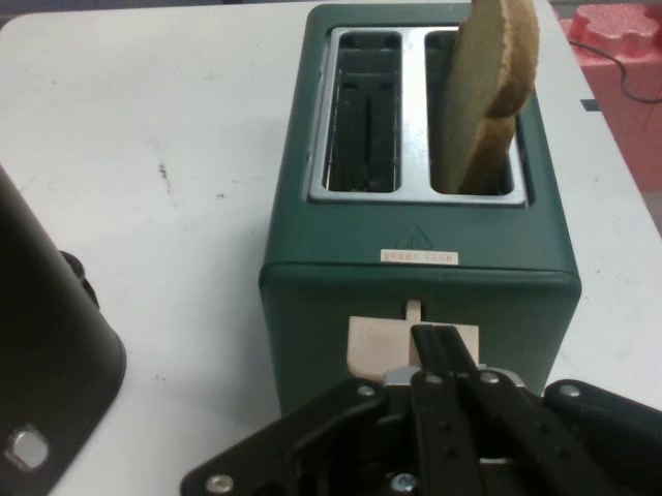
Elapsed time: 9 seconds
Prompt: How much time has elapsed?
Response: 9 seconds

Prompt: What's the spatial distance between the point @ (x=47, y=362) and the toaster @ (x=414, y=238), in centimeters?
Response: 19.5

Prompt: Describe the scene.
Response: A dark green two-slot toaster sits on a white table, with bread sticking out of its right slot. A black gripper is in front of it at the pale lever. Part of a dark object is at the left edge, and something pinkish-red is in the top right corner.

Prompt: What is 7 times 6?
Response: It's 42

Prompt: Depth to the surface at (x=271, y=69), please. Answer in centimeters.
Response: 61.9

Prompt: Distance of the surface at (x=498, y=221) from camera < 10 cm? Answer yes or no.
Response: No.

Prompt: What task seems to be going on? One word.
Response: Toasting

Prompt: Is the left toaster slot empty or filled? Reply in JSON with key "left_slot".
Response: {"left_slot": "empty"}

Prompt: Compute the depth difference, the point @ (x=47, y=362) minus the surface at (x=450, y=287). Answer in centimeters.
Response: 7.4

